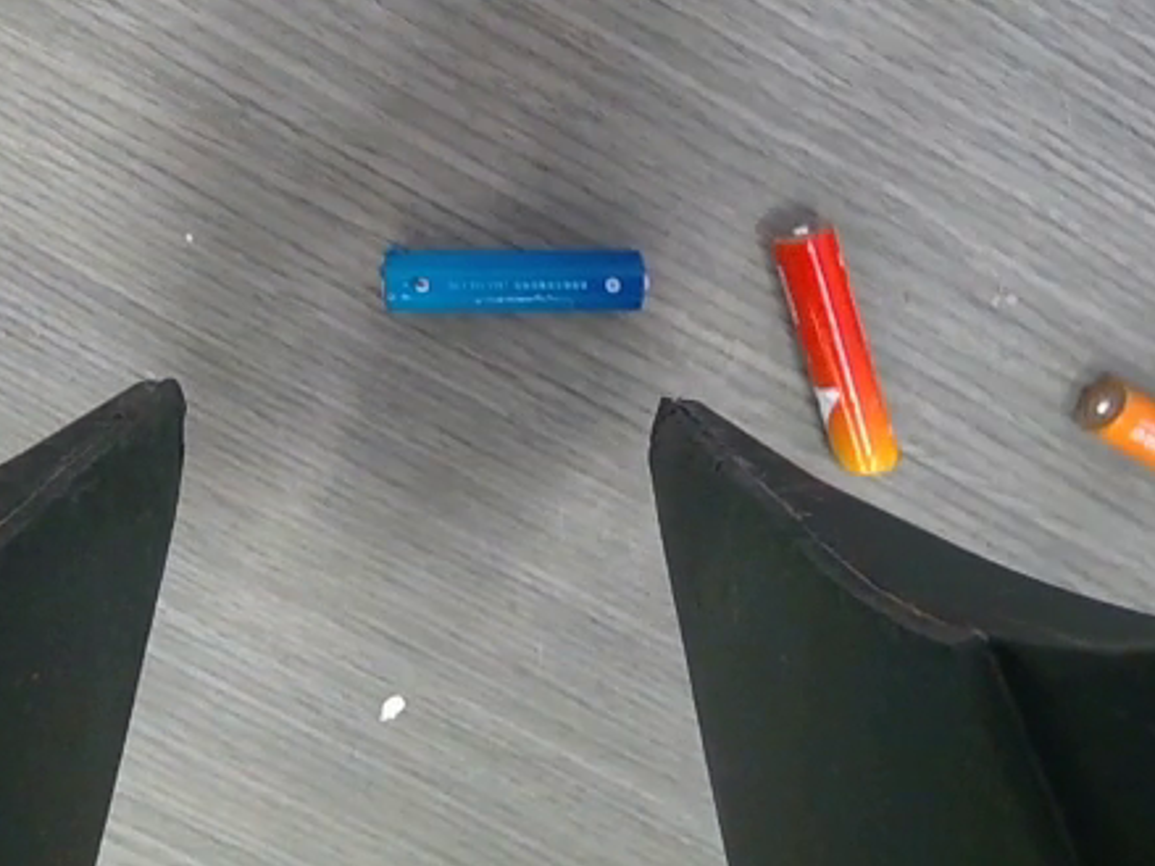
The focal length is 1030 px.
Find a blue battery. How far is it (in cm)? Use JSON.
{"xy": [601, 280], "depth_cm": 16.7}
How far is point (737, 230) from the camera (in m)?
0.173
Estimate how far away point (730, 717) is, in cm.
11.1
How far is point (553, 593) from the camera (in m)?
0.188
